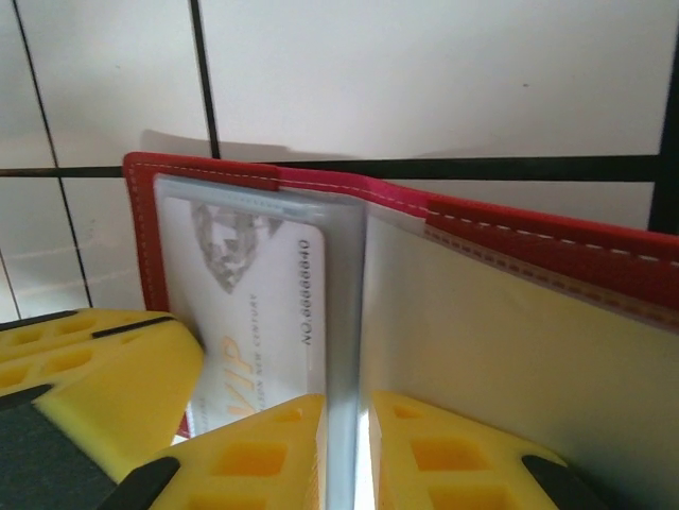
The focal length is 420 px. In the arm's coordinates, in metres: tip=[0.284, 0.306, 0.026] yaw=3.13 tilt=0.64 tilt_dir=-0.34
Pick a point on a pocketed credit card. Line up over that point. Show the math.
Pocketed credit card: pixel (244, 271)
Spot straight below the gripper: (363, 401)
Offset right in the picture ≈ -0.028 m
Offset up in the picture ≈ 0.029 m
Picture right, in the arm's axes = (cos(yaw), sin(yaw)) = (cos(3.13), sin(3.13)) = (-1.000, 0.012)
Picture up, in the arm's axes = (-sin(yaw), cos(yaw)) = (-0.012, -1.000)
Move = offset right * picture right + offset up * picture up = -0.028 * (-1.000, 0.012) + 0.029 * (-0.012, -1.000) = (0.028, -0.029) m
New position = tip + move = (0.284, 0.306) + (0.028, -0.029) = (0.312, 0.277) m
Distance to move = sqrt(0.028^2 + (-0.029)^2) = 0.040 m
Lined up to begin with (within 0.02 m)? 0.040 >= 0.02, so no
